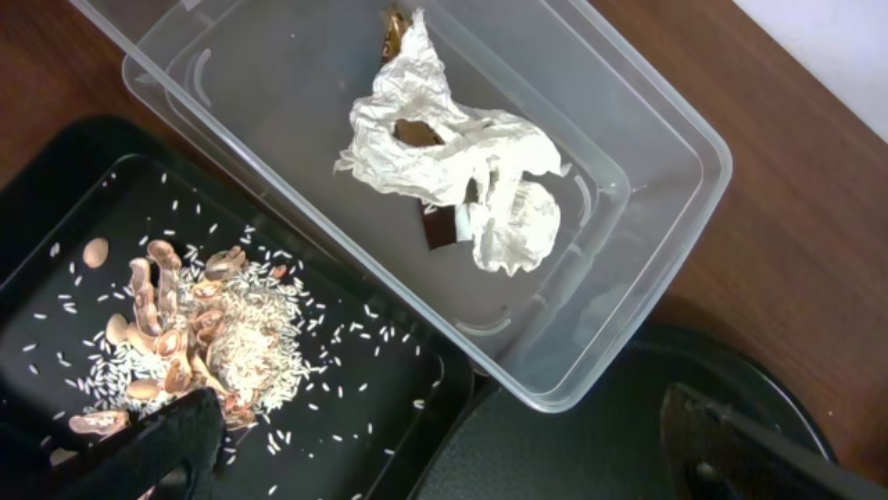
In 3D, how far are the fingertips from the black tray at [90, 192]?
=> 0.288 metres
